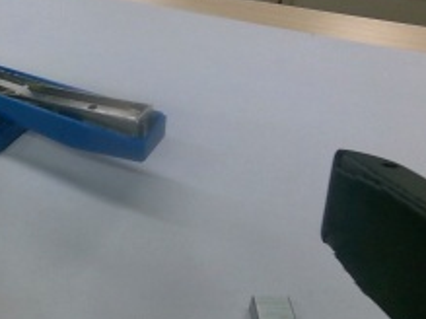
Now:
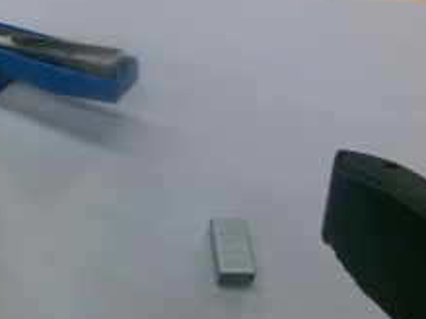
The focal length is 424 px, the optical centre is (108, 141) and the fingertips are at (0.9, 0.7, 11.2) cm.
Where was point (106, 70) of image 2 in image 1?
[132, 126]
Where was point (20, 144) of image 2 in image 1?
[36, 203]
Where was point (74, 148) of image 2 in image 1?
[97, 209]
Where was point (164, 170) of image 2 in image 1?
[196, 236]
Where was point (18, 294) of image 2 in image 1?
out of view
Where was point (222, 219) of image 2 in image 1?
[265, 297]
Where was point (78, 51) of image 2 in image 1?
[102, 104]
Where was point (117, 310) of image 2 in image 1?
out of view
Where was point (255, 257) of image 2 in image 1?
out of view
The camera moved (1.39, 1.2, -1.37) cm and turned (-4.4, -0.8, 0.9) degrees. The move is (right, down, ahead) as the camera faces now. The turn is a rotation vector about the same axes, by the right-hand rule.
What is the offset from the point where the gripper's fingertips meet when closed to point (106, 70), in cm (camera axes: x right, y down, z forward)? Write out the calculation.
Same point in image 1: (132, 126)
Lens distortion: small
With the camera's turn undone = (132, 126) rotated by (4.4, 0.8, -0.9) degrees = (138, 93)
Shift in x = 138 − 106 = 32 px
Pixels from centre = 138 − 108 = 30 px
Depth = (focal length × move right − pixels from centre × move ahead) ÷ shift = (424 × 1.39 − 30 × (-1.37)) ÷ 32 = (589.36 − (-41.1)) ÷ 32 = 630.46 ÷ 32 = 19.7 cm
Right of the camera = (x − centre x) × depth ÷ focal length = (106 − 108) × 19.7 ÷ 424 = -0.1 cm
Down from the camera = (y − centre y) × depth ÷ focal length = (70 − 141) × 19.7 ÷ 424 = -3.3 cm
From the fingertips = (right, down, depth) − fingertips = (-0.1, -3.3, 19.7) − (0.9, 0.7, 11.2) = (-1.0, -4.0, 8.5) cm
Would closing now pinch that exact spot? no
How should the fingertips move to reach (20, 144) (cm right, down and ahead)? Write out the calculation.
Same point in image 1: (36, 203)
Lens distortion: small
With the camera's turn undone = (36, 203) rotated by (4.4, 0.8, -0.9) degrees = (43, 171)
Shift in y = 171 − 144 = 27 px
Pixels from centre = 171 − 141 = 30 px
Depth = (focal length × move down − pixels from centre × move ahead) ÷ shift = (424 × 1.2 − 30 × (-1.37)) ÷ 27 = (508.8 − (-41.1)) ÷ 27 = 549.9 ÷ 27 = 20.4 cm
Right of the camera = (x − centre x) × depth ÷ focal length = (20 − 108) × 20.4 ÷ 424 = -4.2 cm
Down from the camera = (y − centre y) × depth ÷ focal length = (144 − 141) × 20.4 ÷ 424 = 0.1 cm
From the fingertips = (right, down, depth) − fingertips = (-4.2, 0.1, 20.4) − (0.9, 0.7, 11.2) = (-5.1, -0.6, 9.2) cm
Would closing now pinch that exact spot? no
